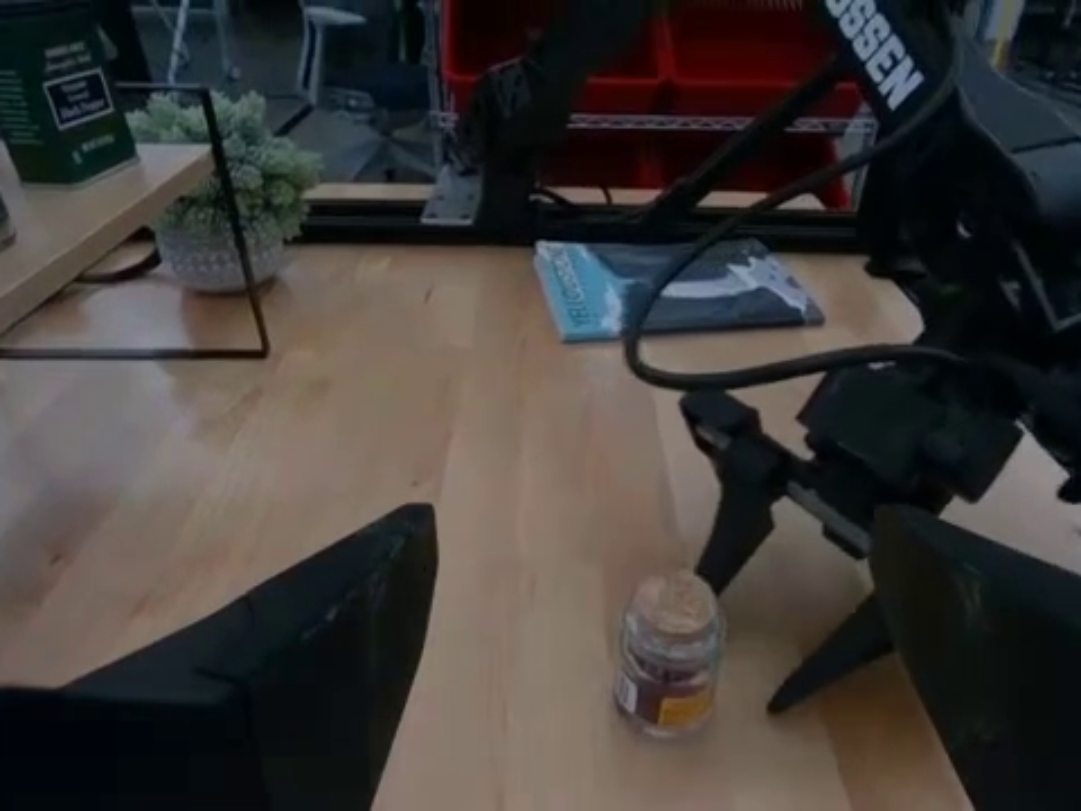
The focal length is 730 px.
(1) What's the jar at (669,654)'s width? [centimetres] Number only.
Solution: 3.6
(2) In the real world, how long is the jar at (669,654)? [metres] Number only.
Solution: 0.063
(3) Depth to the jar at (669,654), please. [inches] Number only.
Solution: 10.2
